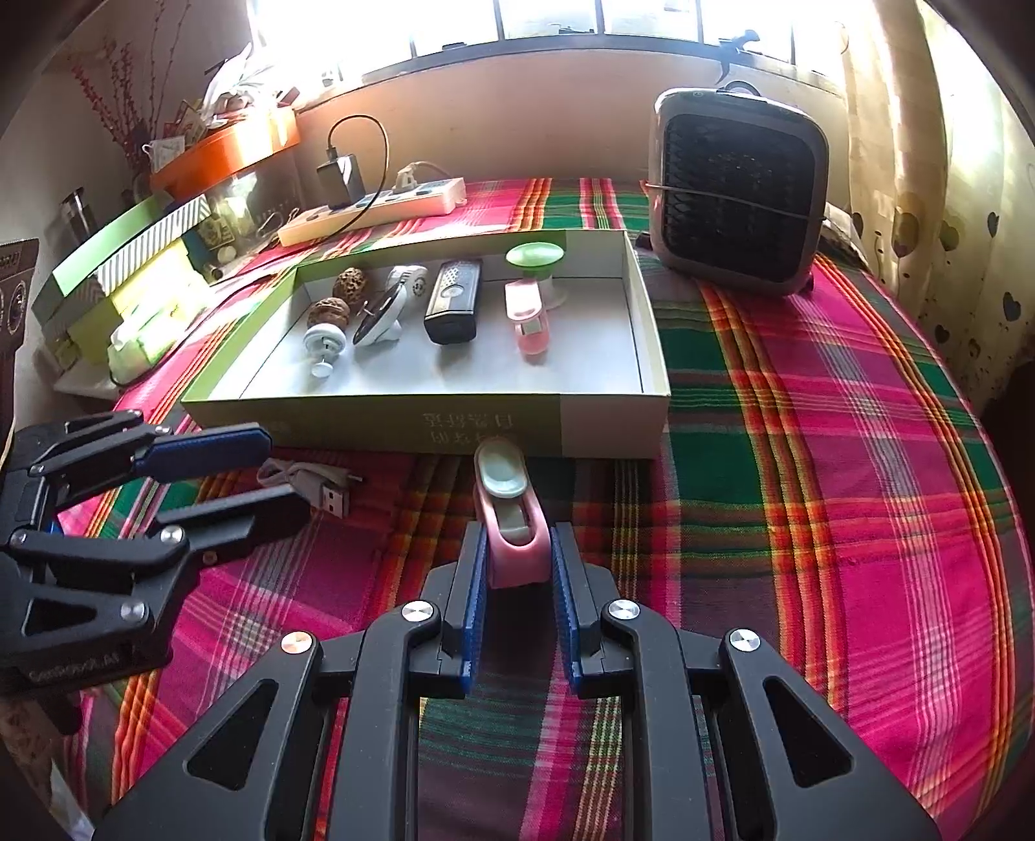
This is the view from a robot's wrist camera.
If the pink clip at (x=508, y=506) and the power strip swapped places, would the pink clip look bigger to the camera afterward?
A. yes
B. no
B. no
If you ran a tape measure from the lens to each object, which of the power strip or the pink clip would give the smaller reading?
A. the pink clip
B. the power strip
A. the pink clip
